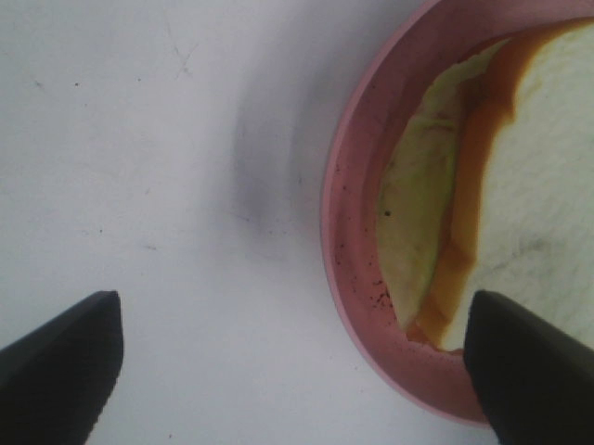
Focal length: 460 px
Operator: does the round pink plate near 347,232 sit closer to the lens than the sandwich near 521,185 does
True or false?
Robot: False.
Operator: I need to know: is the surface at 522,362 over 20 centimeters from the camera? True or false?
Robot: False.
